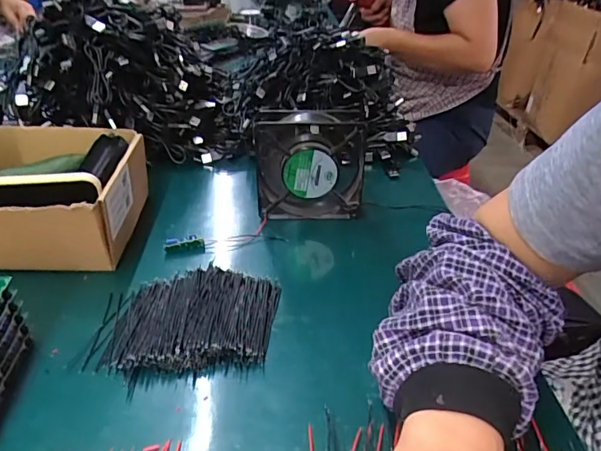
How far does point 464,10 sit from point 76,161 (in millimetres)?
858

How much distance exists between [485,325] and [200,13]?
1.27 meters

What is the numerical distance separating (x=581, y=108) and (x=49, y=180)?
208.7cm

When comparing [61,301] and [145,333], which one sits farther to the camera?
[61,301]

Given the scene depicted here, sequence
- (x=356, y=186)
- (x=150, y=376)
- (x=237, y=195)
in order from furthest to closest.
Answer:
(x=237, y=195) > (x=356, y=186) > (x=150, y=376)

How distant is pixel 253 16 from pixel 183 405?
56.94 inches

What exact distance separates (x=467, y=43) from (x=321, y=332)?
2.858 ft

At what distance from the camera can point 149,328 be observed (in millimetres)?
393

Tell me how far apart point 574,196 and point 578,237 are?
0.098ft

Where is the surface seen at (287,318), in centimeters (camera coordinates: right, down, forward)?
(-1.2, 8.3, 42.3)

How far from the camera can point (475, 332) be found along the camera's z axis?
0.987 ft

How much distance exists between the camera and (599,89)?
1.88 metres

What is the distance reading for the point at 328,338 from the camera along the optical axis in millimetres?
410

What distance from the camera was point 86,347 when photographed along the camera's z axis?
15.53 inches

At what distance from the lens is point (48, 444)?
324 mm

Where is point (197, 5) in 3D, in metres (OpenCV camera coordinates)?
(-0.286, -0.613, 1.328)

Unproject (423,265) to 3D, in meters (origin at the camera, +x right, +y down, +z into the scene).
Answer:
(0.097, 0.032, 0.375)

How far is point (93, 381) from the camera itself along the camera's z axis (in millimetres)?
366

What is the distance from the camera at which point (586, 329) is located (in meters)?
0.65

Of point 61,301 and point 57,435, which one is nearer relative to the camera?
point 57,435

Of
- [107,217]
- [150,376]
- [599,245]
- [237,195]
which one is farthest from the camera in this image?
[237,195]

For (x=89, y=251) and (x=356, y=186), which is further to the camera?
(x=356, y=186)

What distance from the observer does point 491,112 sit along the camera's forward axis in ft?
3.94
